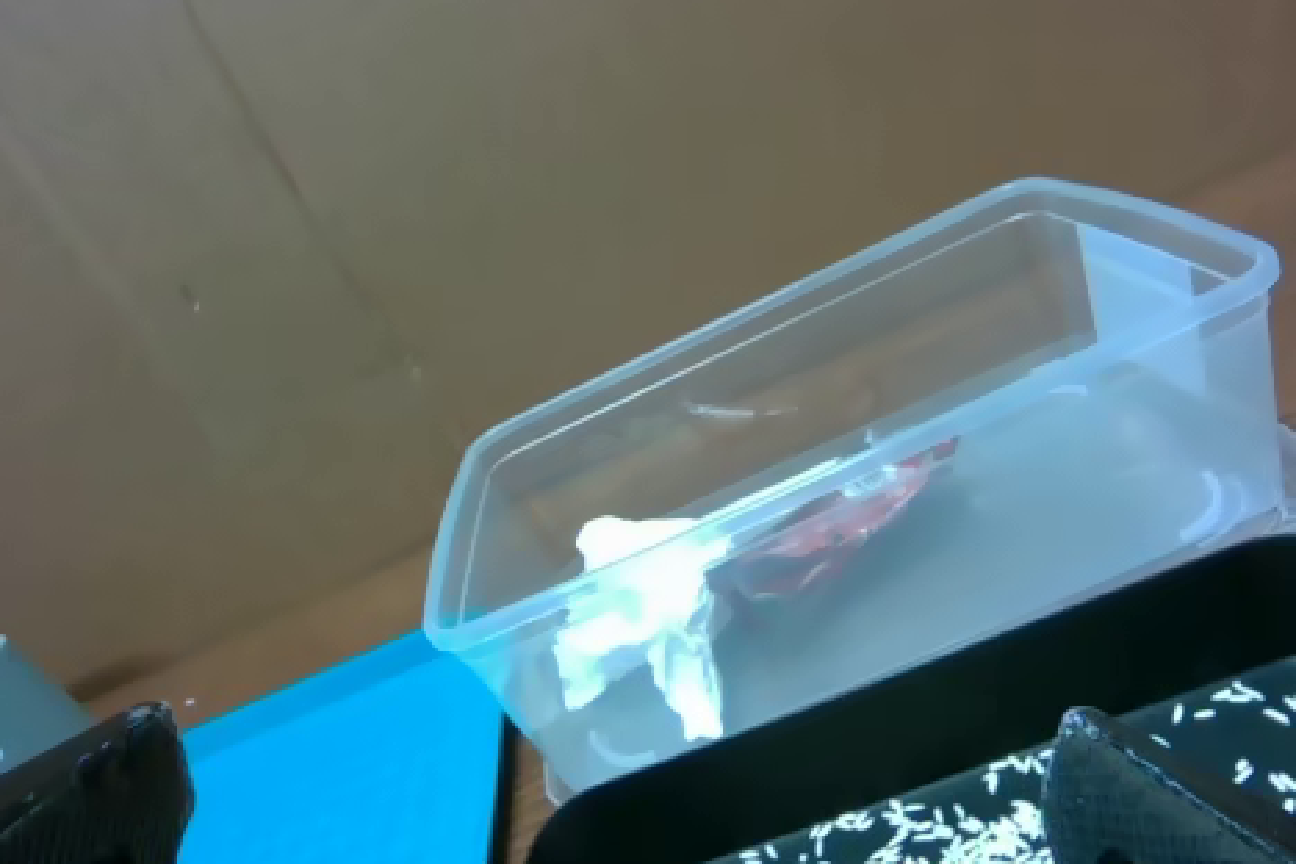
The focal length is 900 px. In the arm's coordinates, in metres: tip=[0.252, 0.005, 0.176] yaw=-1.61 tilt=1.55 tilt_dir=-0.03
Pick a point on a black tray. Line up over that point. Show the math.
Black tray: at (1289, 596)
Going straight down, the gripper lands: below the image
Gap right in the image ≈ 0.139 m
Gap up in the image ≈ 0.147 m
Image right, in the arm's axes = (cos(yaw), sin(yaw)) = (cos(-1.61), sin(-1.61)) = (-0.039, -0.999)
Image up, in the arm's axes = (-sin(yaw), cos(yaw)) = (0.999, -0.039)
Move = gap right * image right + gap up * image up = 0.139 * (-0.039, -0.999) + 0.147 * (0.999, -0.039) = (0.141, -0.145) m
Target = tip + move = (0.252, 0.005) + (0.141, -0.145) = (0.393, -0.140) m
Length of the move = sqrt(0.141^2 + (-0.145)^2) = 0.202 m
Already lined up (within 0.02 m)? 0.202 >= 0.02, so no
